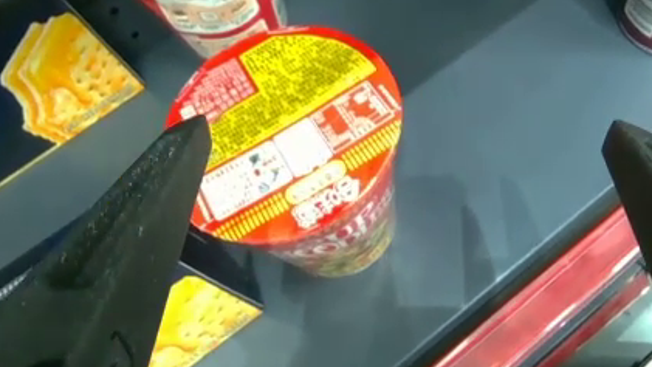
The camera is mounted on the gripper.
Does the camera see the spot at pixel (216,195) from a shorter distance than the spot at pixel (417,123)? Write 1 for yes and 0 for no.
1
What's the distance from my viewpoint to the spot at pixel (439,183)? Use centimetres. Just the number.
28.7
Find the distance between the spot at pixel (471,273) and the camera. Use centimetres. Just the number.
26.2
